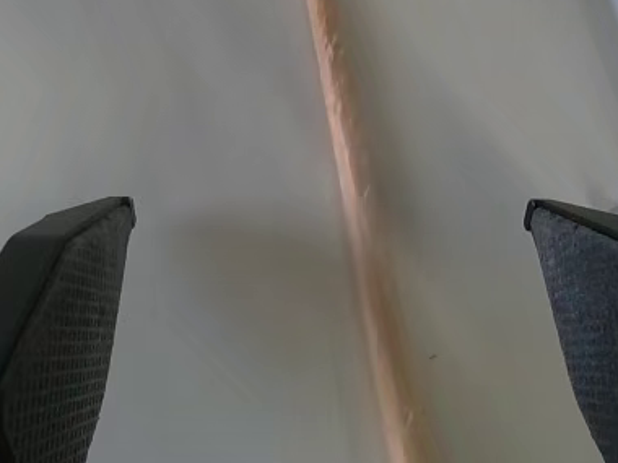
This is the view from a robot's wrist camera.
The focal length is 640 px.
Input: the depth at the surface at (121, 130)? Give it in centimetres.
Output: 11.7 centimetres
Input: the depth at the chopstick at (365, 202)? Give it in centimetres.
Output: 12.3 centimetres
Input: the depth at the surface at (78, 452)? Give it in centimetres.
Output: 7.7 centimetres
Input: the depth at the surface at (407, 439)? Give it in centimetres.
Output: 11.8 centimetres
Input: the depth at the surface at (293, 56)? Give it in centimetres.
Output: 12.4 centimetres
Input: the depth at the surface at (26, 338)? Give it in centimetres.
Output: 6.2 centimetres
